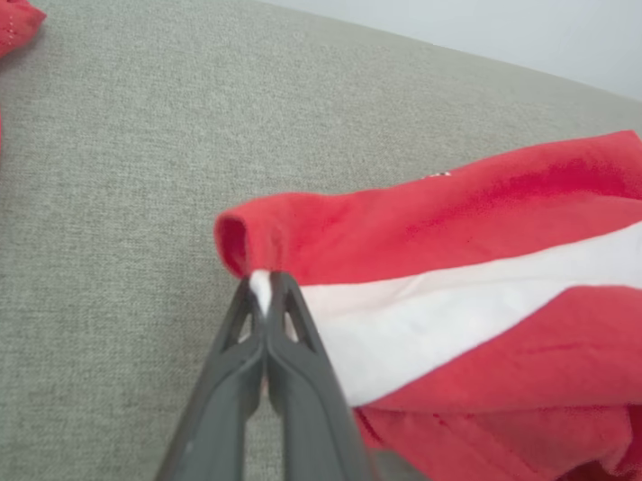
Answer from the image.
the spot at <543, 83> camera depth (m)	0.367
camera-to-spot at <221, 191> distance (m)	0.164
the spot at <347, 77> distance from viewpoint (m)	0.252
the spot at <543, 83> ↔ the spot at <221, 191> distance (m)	0.309
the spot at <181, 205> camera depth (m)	0.153
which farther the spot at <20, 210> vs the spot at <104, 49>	spot at <104, 49>
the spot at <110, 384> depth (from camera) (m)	0.114
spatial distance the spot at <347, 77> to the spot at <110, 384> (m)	0.203
